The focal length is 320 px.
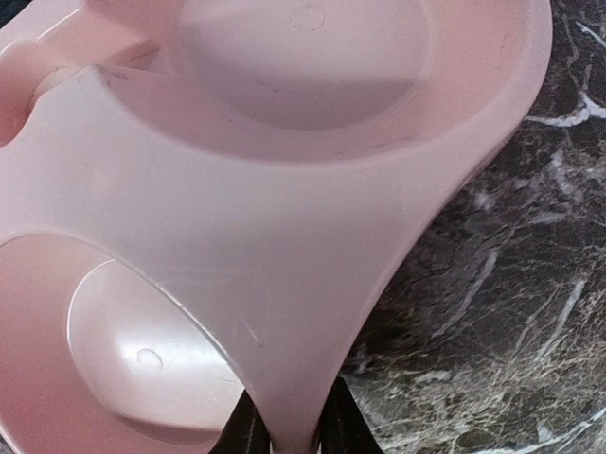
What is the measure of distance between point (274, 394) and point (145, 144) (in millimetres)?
61

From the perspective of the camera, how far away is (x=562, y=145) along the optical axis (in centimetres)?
10.3

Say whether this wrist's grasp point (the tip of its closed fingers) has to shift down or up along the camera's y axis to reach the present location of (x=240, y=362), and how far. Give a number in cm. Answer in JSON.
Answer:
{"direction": "up", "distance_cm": 2.4}

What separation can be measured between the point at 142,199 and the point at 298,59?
0.259 feet

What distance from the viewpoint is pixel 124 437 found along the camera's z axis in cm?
11.6

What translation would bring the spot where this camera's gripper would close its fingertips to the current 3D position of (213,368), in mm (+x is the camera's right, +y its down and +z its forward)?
(-31, 2, 21)

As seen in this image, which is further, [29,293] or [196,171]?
[29,293]

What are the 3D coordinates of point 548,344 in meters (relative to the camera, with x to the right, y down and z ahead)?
(0.114, 0.052, 0.107)

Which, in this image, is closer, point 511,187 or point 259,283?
point 259,283

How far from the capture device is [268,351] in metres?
0.063

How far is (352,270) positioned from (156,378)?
4.12 inches

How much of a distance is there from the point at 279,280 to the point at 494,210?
0.307 feet

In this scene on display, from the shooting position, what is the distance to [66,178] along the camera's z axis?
63mm

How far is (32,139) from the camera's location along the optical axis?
0.063 m

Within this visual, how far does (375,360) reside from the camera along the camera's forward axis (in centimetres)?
11.7

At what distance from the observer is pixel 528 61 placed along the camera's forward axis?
0.202ft

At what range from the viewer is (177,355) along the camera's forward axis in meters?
0.117

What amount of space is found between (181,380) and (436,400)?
10.6 centimetres

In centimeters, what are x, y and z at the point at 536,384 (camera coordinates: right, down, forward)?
(11.2, 7.2, 10.9)

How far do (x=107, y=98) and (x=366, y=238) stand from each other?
67mm

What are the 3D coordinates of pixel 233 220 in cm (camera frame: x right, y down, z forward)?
(-1.2, -0.1, 6.3)

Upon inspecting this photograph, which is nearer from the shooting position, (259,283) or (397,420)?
(259,283)

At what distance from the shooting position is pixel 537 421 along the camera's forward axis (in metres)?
0.109

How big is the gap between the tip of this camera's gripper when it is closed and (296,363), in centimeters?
3.8

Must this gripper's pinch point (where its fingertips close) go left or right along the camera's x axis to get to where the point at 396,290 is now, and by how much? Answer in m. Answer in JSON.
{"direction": "right", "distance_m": 0.037}
